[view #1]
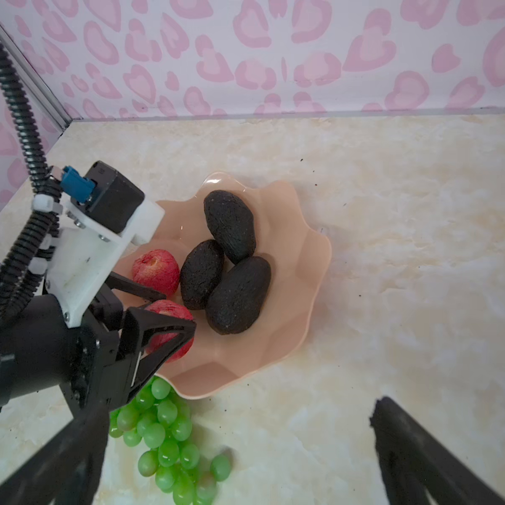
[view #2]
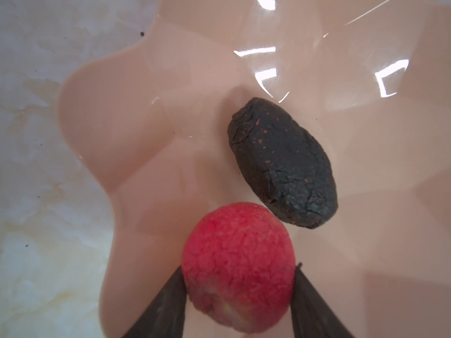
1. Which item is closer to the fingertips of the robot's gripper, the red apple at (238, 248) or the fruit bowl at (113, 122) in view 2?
red apple
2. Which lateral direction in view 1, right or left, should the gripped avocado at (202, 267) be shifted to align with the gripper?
right
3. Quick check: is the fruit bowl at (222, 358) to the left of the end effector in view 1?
yes
